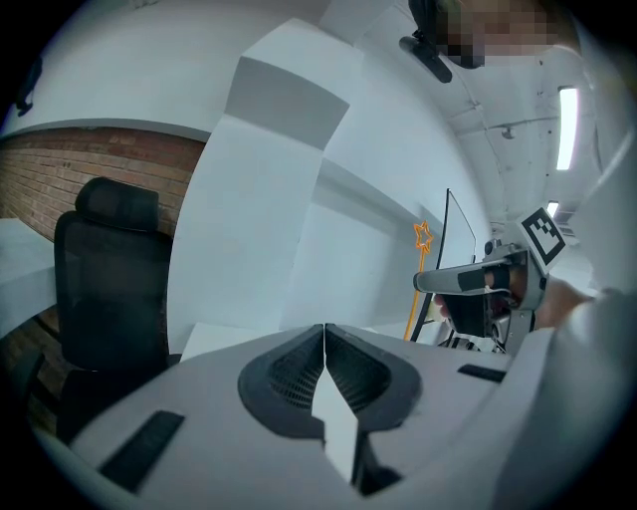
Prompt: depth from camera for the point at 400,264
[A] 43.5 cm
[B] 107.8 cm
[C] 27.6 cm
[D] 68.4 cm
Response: [B] 107.8 cm

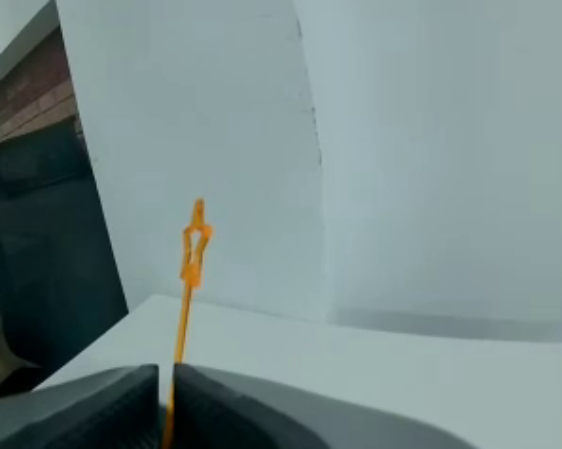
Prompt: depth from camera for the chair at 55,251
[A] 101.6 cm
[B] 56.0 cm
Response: [B] 56.0 cm

